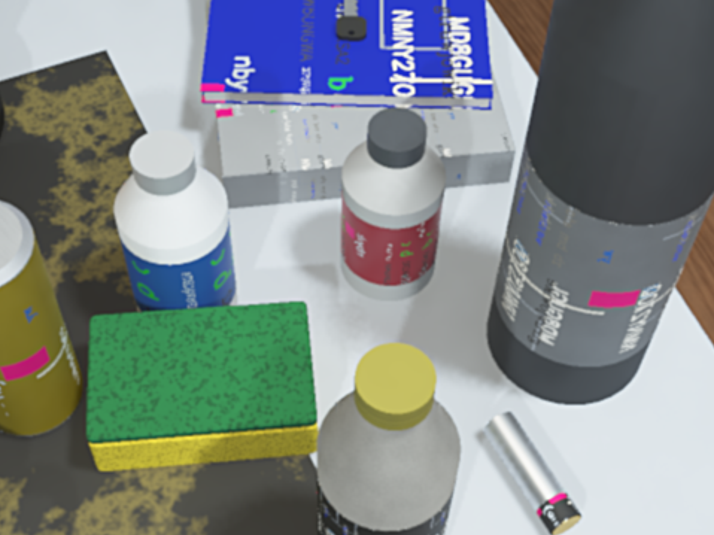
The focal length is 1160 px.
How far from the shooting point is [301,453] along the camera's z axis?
0.592m

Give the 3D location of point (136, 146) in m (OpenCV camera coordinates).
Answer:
(-0.104, -0.057, 0.552)

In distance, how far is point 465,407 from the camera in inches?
24.16

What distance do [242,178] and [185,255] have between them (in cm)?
10.9

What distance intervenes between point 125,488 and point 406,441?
208 millimetres

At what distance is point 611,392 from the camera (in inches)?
24.19

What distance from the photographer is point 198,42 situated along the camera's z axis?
0.773 m

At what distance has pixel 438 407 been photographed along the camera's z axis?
0.451 m

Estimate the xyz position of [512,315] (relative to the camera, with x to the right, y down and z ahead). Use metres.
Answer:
(0.079, 0.024, 0.586)

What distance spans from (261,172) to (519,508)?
0.240m

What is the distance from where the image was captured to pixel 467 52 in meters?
0.714

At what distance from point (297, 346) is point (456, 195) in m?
0.165

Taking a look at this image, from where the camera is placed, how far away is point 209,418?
1.855ft

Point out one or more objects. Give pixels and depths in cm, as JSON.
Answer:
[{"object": "battery", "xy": [532, 474], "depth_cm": 57.2}, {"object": "bottle", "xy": [385, 485], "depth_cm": 43.9}]

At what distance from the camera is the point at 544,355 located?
0.585m
